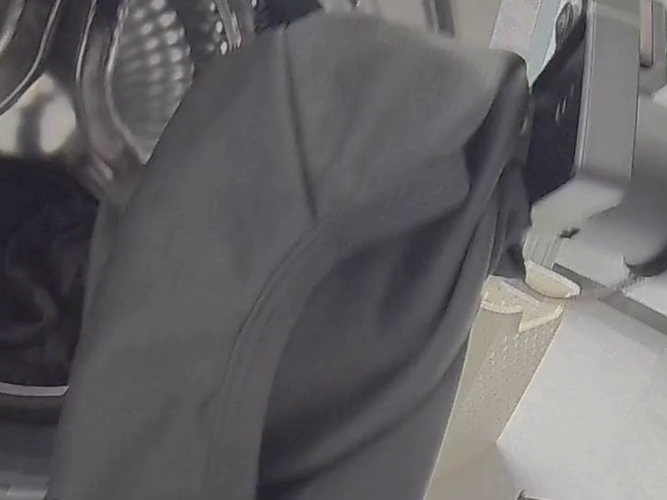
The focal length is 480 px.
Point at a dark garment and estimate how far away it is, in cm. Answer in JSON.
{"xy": [301, 250], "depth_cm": 12.3}
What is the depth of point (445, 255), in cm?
12.8
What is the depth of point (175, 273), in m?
0.13
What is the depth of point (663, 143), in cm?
12.5
